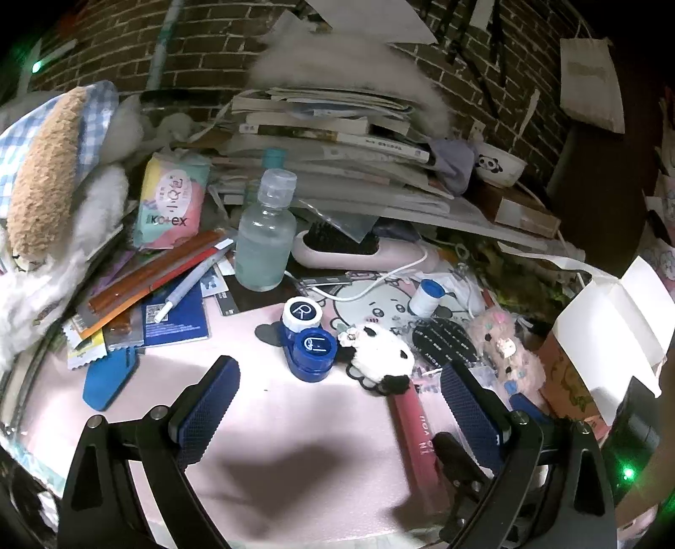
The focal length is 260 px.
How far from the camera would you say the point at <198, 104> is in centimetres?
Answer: I'd estimate 43 cm.
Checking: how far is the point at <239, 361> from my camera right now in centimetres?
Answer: The point at <239, 361> sits about 17 cm away.
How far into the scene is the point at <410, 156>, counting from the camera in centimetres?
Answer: Around 30 cm.
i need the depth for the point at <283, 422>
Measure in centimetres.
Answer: 15 cm from the camera.
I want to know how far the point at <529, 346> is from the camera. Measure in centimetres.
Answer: It's about 28 cm away.
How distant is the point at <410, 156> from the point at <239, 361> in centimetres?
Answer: About 31 cm, straight-line.
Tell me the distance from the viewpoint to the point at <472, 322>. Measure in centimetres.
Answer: The camera is 26 cm from the point at <472, 322>.
